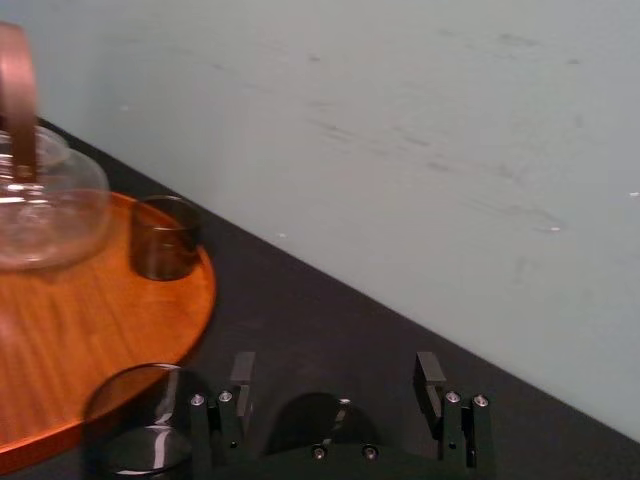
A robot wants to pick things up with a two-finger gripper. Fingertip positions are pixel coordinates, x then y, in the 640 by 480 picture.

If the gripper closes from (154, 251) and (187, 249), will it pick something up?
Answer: No

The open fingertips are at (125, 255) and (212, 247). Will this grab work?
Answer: Yes

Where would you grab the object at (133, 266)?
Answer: [[120, 247], [208, 247]]

